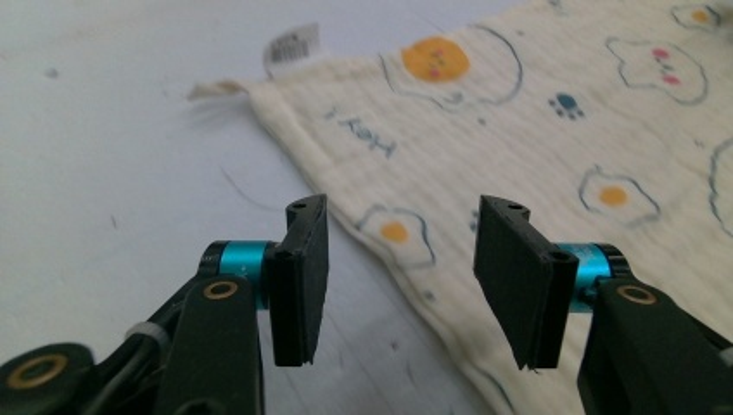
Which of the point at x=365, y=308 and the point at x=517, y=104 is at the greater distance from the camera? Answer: Probably the point at x=517, y=104.
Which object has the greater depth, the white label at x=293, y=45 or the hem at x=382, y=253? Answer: The white label is further.
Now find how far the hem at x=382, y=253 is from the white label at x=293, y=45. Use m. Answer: Somewhere around 0.13 m.
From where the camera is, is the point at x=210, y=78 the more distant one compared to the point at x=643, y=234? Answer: yep
